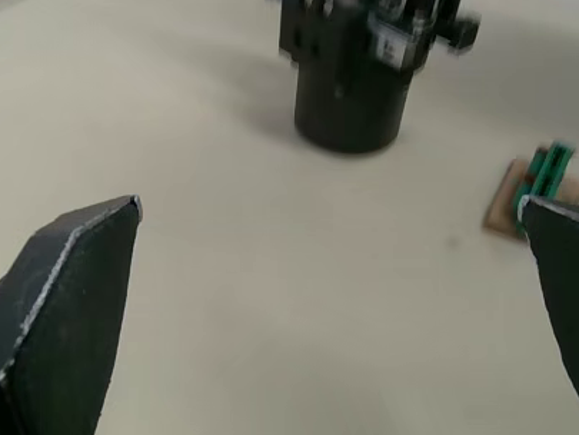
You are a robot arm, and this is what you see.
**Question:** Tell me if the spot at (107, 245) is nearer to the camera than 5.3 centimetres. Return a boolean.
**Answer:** False

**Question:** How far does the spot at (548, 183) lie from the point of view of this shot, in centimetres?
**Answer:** 20.7

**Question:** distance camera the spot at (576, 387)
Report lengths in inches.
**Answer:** 3.4

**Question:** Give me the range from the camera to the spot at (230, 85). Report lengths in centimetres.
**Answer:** 25.8

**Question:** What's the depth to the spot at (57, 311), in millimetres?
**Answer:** 68

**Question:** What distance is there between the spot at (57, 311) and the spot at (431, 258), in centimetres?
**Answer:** 14.3

